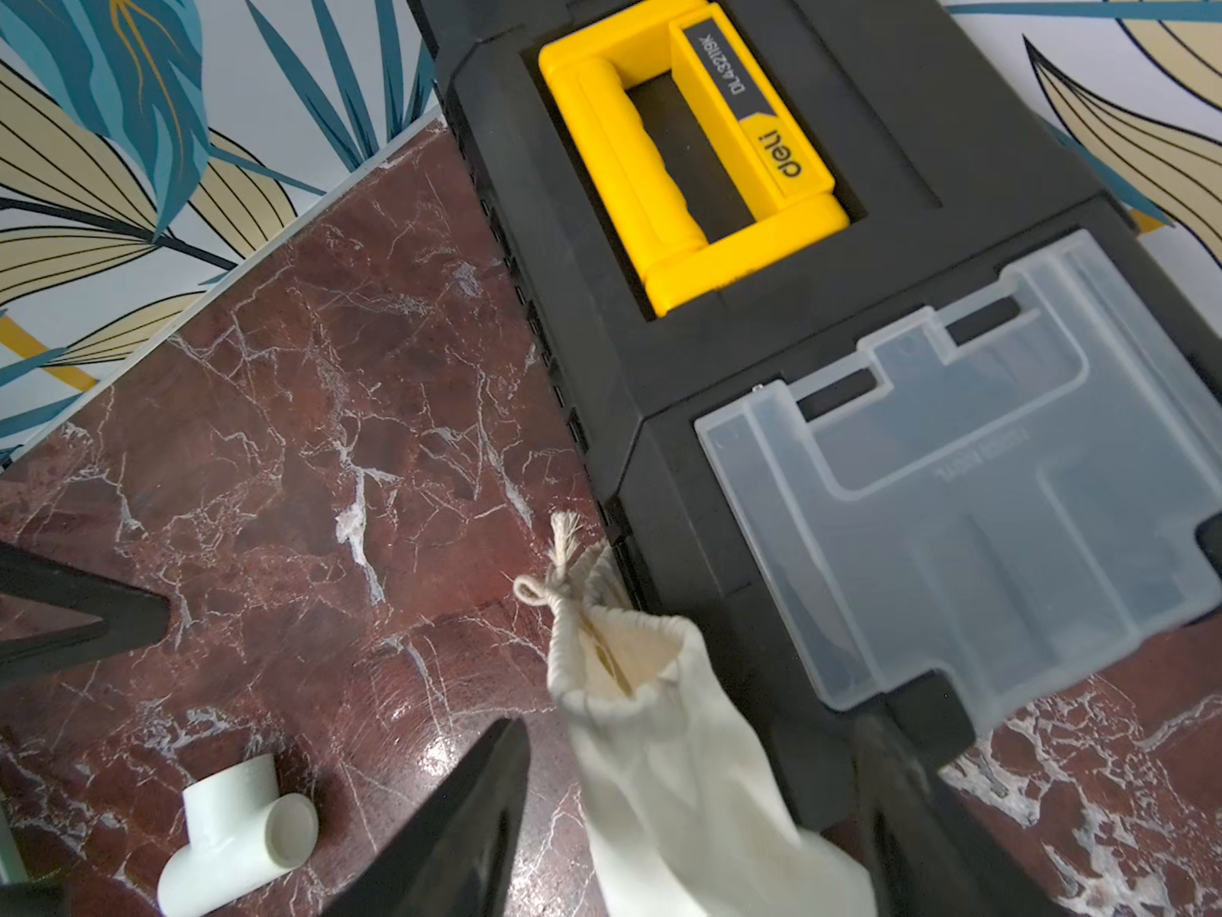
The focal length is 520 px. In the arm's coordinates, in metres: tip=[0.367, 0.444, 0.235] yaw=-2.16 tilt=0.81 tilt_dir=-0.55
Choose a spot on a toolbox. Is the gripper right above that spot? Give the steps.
Toolbox: pixel (918, 238)
Where the gripper would land: (706, 679)
Offset right in the image: about 0.069 m
Offset up in the image: about 0.127 m
Image right, in the arm's axes = (cos(yaw), sin(yaw)) = (cos(-2.16), sin(-2.16)) = (-0.556, -0.831)
Image up, in the arm's axes = (-sin(yaw), cos(yaw)) = (0.831, -0.556)
Move = offset right * image right + offset up * image up = 0.069 * (-0.556, -0.831) + 0.127 * (0.831, -0.556) = (0.067, -0.128) m
Target = tip + move = (0.367, 0.444) + (0.067, -0.128) = (0.434, 0.316) m
Distance to move = sqrt(0.067^2 + (-0.128)^2) = 0.144 m
Lined up (within 0.02 m)? 0.144 >= 0.02, so no
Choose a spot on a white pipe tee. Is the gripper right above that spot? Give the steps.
White pipe tee: pixel (236, 834)
Where the gripper would land: (706, 679)
Offset right in the image: about -0.243 m
Offset up in the image: about -0.070 m
Image right, in the arm's axes = (cos(yaw), sin(yaw)) = (cos(-2.16), sin(-2.16)) = (-0.556, -0.831)
Image up, in the arm's axes = (-sin(yaw), cos(yaw)) = (0.831, -0.556)
Move = offset right * image right + offset up * image up = -0.243 * (-0.556, -0.831) + (-0.070) * (0.831, -0.556) = (0.077, 0.241) m
Target = tip + move = (0.367, 0.444) + (0.077, 0.241) = (0.444, 0.685) m
Distance to move = sqrt(0.077^2 + 0.241^2) = 0.253 m
Lined up (within 0.02 m)? 0.253 >= 0.02, so no
